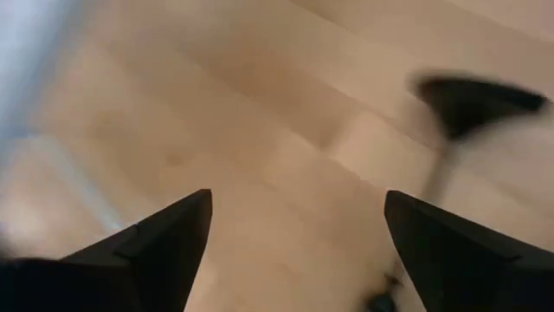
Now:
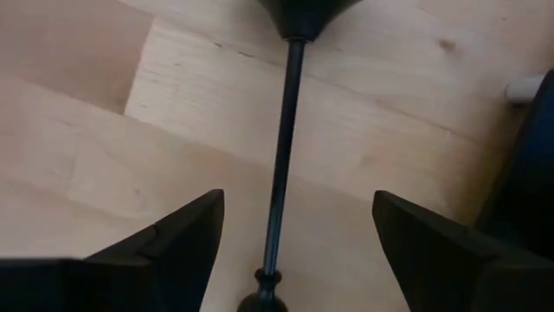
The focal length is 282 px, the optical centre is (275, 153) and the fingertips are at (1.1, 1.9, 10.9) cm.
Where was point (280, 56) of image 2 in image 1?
[432, 141]
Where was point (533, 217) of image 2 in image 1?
out of view
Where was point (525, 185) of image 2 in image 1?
out of view
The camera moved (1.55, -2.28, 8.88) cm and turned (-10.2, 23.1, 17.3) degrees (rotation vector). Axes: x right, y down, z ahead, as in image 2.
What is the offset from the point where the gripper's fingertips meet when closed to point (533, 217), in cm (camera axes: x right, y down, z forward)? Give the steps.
Match in image 1: out of view, so can't triangulate
Estimated depth ≈ 11.5 cm
Right of the camera ≈ 10.7 cm
Down from the camera ≈ 2.7 cm
Offset = (right, down, depth) − fingertips = (10.7, 2.7, 11.5) − (1.1, 1.9, 10.9) = (9.6, 0.8, 0.6) cm
Between the fingers? no
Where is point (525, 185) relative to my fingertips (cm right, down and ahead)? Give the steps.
Match in image 1: out of view, so can't triangulate
Estimated depth ≈ 11.6 cm
Right of the camera = (x − centre x) × depth ÷ focal length = (525 − 275) × 11.6 ÷ 282 = 10.3 cm
Down from the camera = (y − centre y) × depth ÷ focal length = (185 − 153) × 11.6 ÷ 282 = 1.3 cm
Offset = (right, down, depth) − fingertips = (10.3, 1.3, 11.6) − (1.1, 1.9, 10.9) = (9.2, -0.6, 0.7) cm
Between the fingers? no
